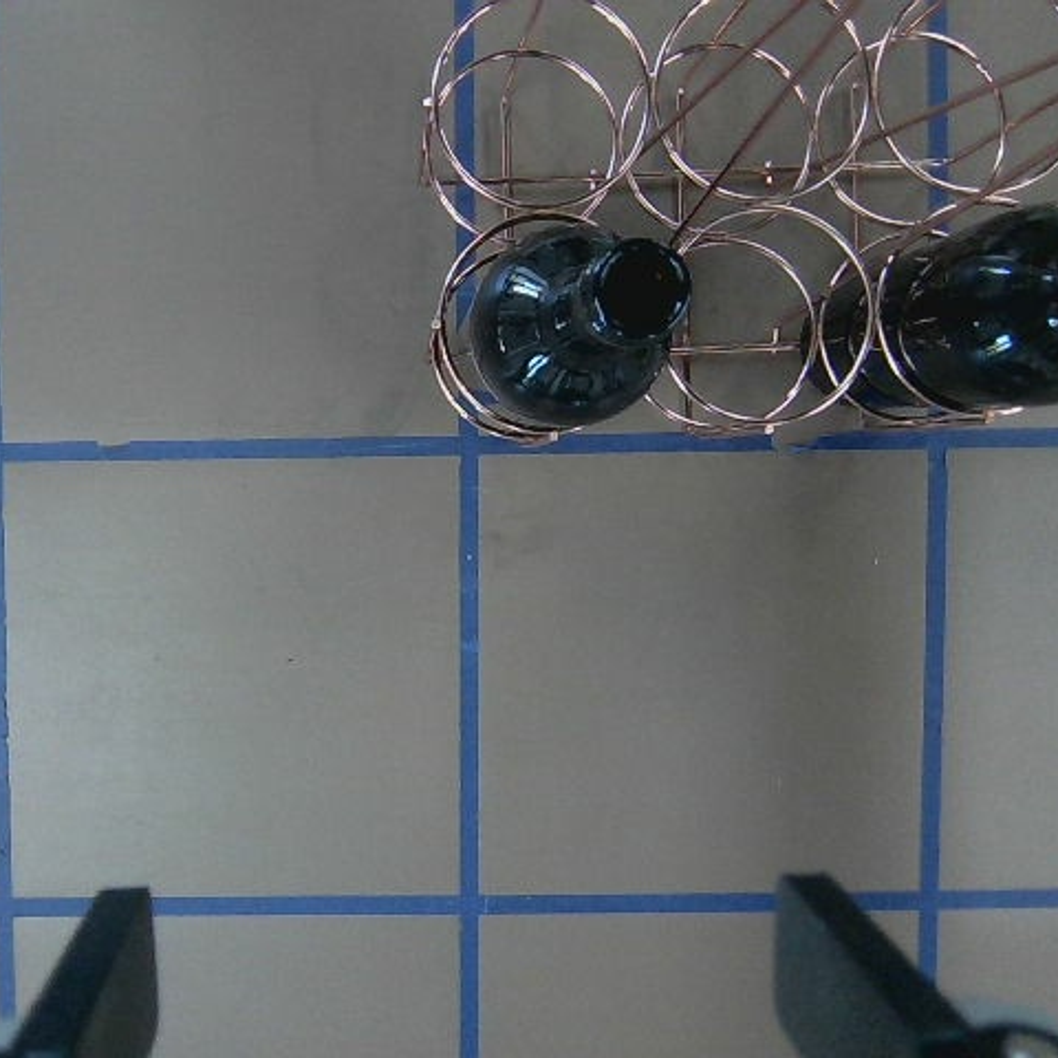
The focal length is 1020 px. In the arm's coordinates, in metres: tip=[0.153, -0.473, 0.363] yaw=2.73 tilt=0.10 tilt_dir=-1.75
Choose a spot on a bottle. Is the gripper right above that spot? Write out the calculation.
Bottle: at (580, 307)
Spot straight below the gripper: (426, 646)
Error right in the picture ≈ 0.042 m
Error up in the picture ≈ 0.120 m
Picture right, in the arm's axes = (cos(yaw), sin(yaw)) = (cos(2.73), sin(2.73)) = (-0.916, 0.400)
Picture up, in the arm's axes = (-sin(yaw), cos(yaw)) = (-0.400, -0.916)
Move = error right · picture right + error up · picture up = 0.042 · (-0.916, 0.400) + 0.120 · (-0.400, -0.916) = (-0.086, -0.093) m
Goal = tip + move = (0.153, -0.473) + (-0.086, -0.093) = (0.067, -0.566) m
Distance to move = √((-0.086)² + (-0.093)²) = 0.127 m
Lined up (within 0.02 m)? 0.127 ≥ 0.02, so no
